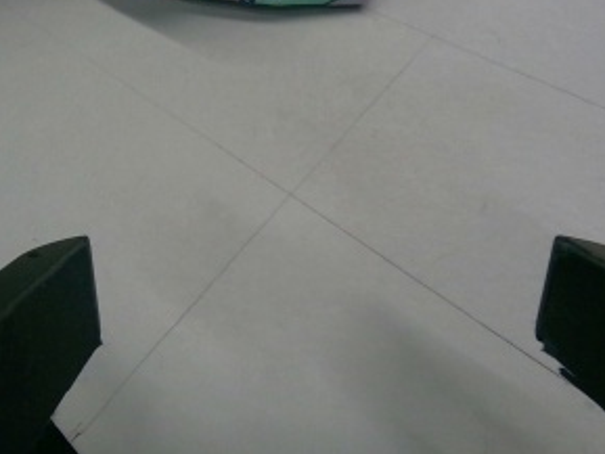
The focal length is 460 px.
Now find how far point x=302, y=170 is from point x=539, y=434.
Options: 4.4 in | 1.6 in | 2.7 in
4.4 in
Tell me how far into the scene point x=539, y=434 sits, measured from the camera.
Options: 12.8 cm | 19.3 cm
12.8 cm
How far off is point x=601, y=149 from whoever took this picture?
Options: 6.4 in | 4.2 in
6.4 in
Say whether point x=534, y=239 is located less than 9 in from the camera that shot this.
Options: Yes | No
Yes
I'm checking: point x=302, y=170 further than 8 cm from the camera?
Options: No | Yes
Yes
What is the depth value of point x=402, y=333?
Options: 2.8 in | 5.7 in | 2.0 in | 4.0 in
5.7 in
